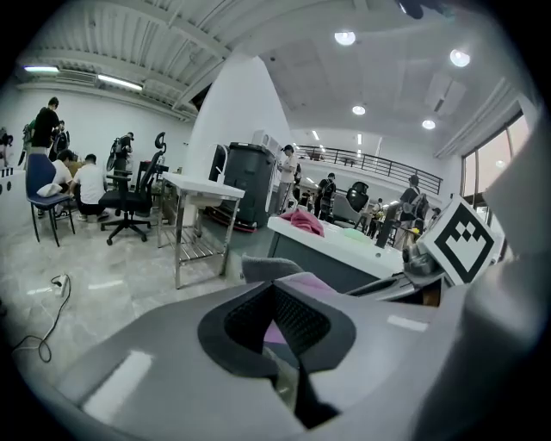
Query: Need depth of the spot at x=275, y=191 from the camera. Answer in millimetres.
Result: 3224 millimetres
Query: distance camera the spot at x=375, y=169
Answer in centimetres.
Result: 464.5 centimetres
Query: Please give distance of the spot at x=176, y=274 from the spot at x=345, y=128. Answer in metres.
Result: 7.693 metres
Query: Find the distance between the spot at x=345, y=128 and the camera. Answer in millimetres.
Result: 5063 millimetres
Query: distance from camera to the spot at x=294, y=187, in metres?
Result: 2.824 metres
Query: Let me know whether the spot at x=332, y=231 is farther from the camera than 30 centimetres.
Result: yes
